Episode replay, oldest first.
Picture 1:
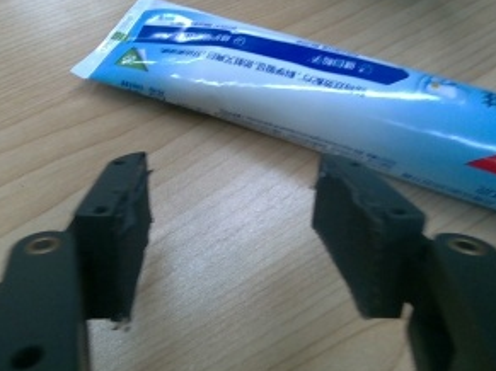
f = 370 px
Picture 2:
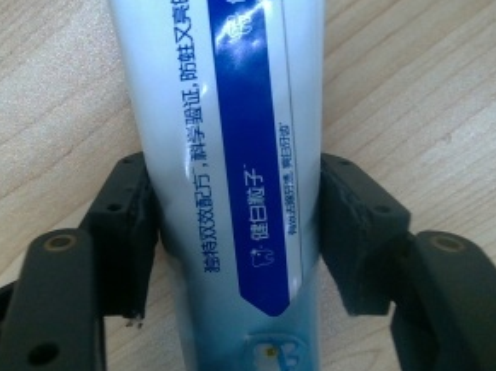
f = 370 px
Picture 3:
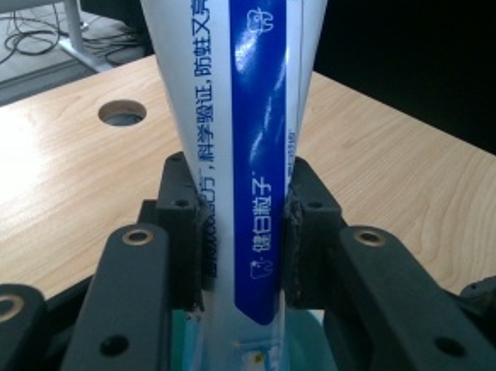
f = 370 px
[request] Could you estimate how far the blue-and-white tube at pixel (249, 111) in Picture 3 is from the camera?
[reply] 82 millimeters
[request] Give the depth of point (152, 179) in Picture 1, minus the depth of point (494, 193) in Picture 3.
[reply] -227 millimeters
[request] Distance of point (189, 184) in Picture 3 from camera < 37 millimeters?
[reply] nope
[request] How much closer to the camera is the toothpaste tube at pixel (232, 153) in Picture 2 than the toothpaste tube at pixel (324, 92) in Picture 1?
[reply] 62 millimeters
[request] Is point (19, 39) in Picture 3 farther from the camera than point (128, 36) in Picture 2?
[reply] yep
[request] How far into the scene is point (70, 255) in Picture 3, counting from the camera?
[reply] 243 millimeters
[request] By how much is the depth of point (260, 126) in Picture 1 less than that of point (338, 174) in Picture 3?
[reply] 206 millimeters
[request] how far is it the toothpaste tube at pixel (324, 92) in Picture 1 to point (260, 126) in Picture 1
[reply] 27 millimeters
